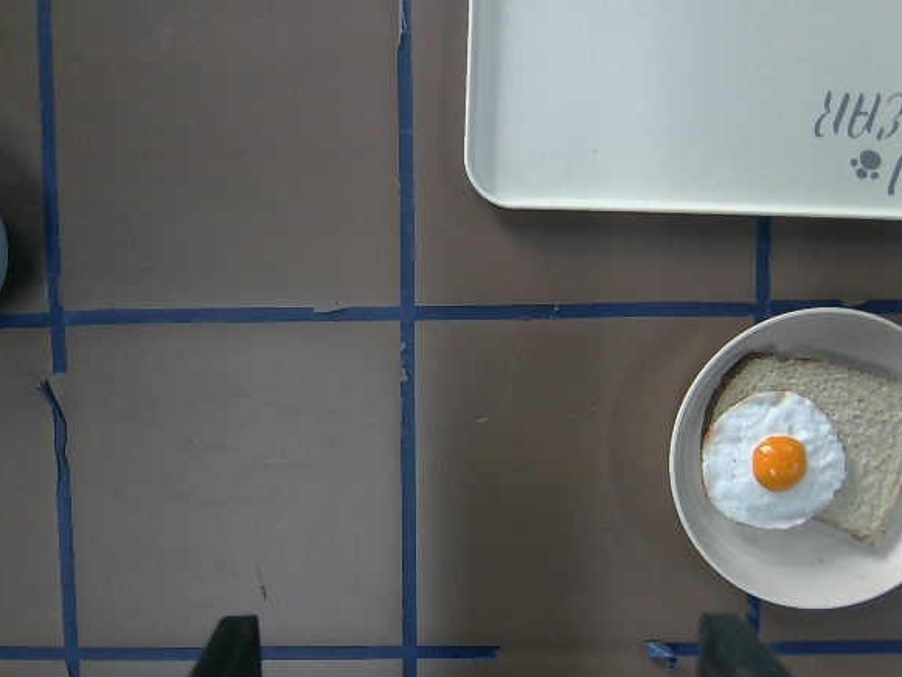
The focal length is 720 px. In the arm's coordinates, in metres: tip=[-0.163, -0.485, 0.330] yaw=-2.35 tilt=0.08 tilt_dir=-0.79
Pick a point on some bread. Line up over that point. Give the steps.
Bread: pixel (867, 407)
Where the gripper would land: (439, 443)
Gap right in the image ≈ 0.284 m
Gap up in the image ≈ 0.021 m
Image right, in the arm's axes = (cos(yaw), sin(yaw)) = (cos(-2.35), sin(-2.35)) = (-0.703, -0.711)
Image up, in the arm's axes = (-sin(yaw), cos(yaw)) = (0.711, -0.703)
Move = gap right * image right + gap up * image up = 0.284 * (-0.703, -0.711) + 0.021 * (0.711, -0.703) = (-0.185, -0.217) m
New position = tip + move = (-0.163, -0.485) + (-0.185, -0.217) = (-0.348, -0.702) m
Length of the move = sqrt((-0.185)^2 + (-0.217)^2) = 0.285 m
Lined up before moving (within 0.02 m)? 0.285 >= 0.02, so no
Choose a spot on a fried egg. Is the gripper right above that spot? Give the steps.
Fried egg: pixel (773, 454)
Where the gripper would land: (439, 443)
Gap right in the image ≈ 0.216 m
Gap up in the image ≈ -0.006 m
Image right, in the arm's axes = (cos(yaw), sin(yaw)) = (cos(-2.35), sin(-2.35)) = (-0.703, -0.711)
Image up, in the arm's axes = (-sin(yaw), cos(yaw)) = (0.711, -0.703)
Move = gap right * image right + gap up * image up = 0.216 * (-0.703, -0.711) + (-0.006) * (0.711, -0.703) = (-0.156, -0.149) m
New position = tip + move = (-0.163, -0.485) + (-0.156, -0.149) = (-0.319, -0.634) m
Length of the move = sqrt((-0.156)^2 + (-0.149)^2) = 0.216 m
Lined up (within 0.02 m)? 0.216 >= 0.02, so no
